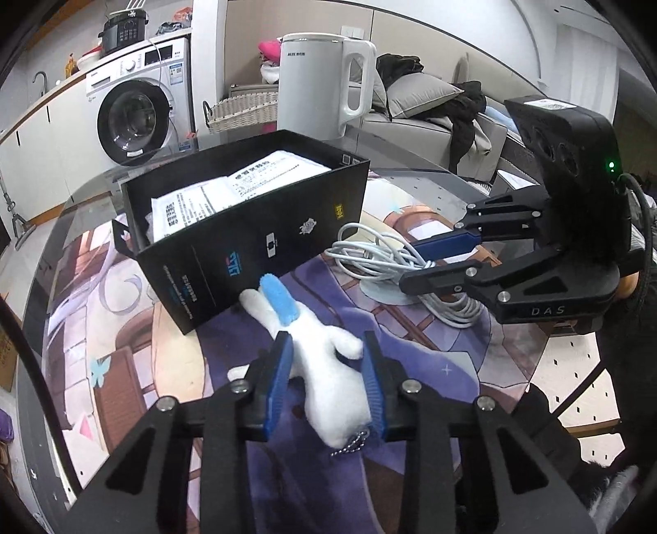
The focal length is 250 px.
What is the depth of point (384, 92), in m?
1.110
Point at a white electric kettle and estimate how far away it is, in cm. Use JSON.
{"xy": [315, 62], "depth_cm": 33.1}
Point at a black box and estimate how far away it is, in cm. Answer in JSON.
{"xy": [197, 269], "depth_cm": 12.9}
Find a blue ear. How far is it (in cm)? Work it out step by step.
Position in the image: (277, 293)
Edge pixels: (266, 274), (292, 320)
Size in the image = sqrt((292 - 266)**2 + (320 - 274)**2) = 53 px
True size ~ 3.1 cm
Distance = focal length * true size / size in the image = 250 * 3.1 / 53 = 14.6 cm
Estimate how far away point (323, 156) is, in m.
0.217
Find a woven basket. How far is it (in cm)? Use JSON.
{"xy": [226, 110], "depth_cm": 99.9}
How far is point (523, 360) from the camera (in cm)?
15.0
